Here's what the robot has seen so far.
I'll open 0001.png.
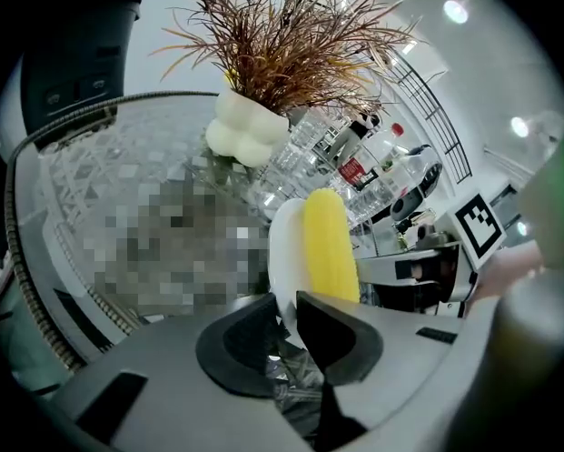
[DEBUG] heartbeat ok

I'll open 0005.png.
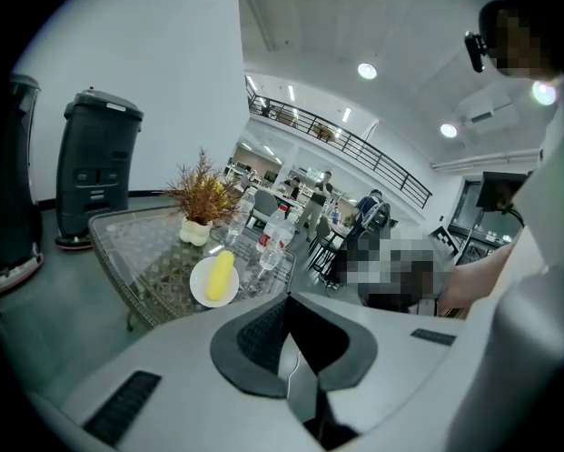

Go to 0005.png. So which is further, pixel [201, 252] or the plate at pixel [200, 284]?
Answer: Pixel [201, 252].
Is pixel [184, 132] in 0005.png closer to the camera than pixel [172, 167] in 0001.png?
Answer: Nope.
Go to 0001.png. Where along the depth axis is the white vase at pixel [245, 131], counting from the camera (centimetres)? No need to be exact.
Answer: Around 14 cm.
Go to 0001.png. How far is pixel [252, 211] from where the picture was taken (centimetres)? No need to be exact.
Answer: Around 16 cm.
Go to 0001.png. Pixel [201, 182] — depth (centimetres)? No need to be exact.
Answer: Around 14 cm.
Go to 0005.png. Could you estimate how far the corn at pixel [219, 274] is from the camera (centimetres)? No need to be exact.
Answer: Around 32 cm.
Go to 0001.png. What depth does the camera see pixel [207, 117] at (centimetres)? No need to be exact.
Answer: Around 22 cm.
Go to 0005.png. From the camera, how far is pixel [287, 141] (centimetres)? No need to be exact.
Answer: Around 437 cm.
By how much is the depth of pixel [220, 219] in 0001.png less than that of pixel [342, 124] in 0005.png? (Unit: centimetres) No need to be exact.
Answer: 398 cm.
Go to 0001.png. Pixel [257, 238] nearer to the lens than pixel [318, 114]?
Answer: Yep.
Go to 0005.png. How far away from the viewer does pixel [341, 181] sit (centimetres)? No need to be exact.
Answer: Around 470 cm.
